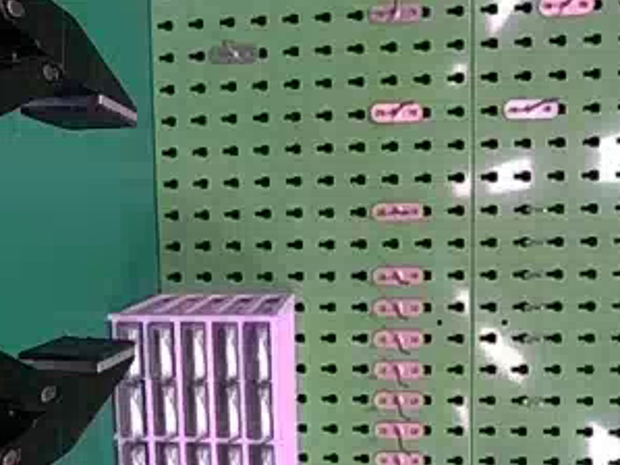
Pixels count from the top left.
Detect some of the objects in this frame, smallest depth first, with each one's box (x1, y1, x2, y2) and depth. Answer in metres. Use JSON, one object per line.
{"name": "pink pegboard hook", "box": [504, 98, 562, 120], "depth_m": 0.663}
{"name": "pink pegboard hook", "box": [369, 2, 425, 25], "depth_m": 0.669}
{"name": "pink pegboard hook", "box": [369, 102, 425, 125], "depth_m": 0.680}
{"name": "pink pegboard hook", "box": [371, 203, 425, 222], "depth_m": 0.694}
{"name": "pink pegboard hook", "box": [373, 266, 425, 286], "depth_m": 0.697}
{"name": "pink pegboard hook", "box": [373, 330, 425, 353], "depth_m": 0.701}
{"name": "pink pegboard hook", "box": [371, 299, 425, 320], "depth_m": 0.703}
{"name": "pink pegboard hook", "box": [373, 361, 425, 386], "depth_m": 0.704}
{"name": "pink pegboard hook", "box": [373, 390, 425, 411], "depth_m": 0.710}
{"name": "pink pegboard hook", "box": [375, 421, 425, 442], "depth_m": 0.711}

